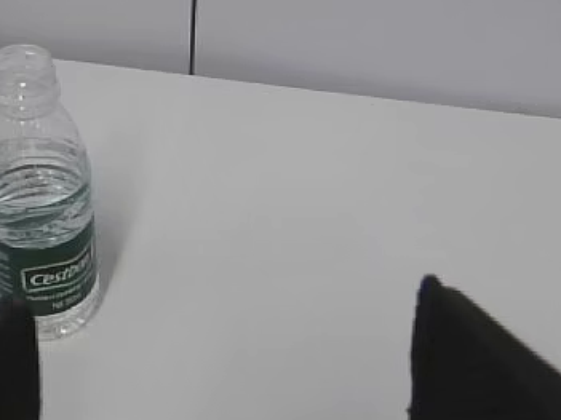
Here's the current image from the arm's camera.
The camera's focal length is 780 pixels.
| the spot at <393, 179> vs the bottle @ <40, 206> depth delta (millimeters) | 209 |
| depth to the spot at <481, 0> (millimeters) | 645 |
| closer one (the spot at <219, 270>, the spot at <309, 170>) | spot at <219, 270> |
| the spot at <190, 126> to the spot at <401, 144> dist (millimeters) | 171 |
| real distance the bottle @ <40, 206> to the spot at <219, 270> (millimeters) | 152 |
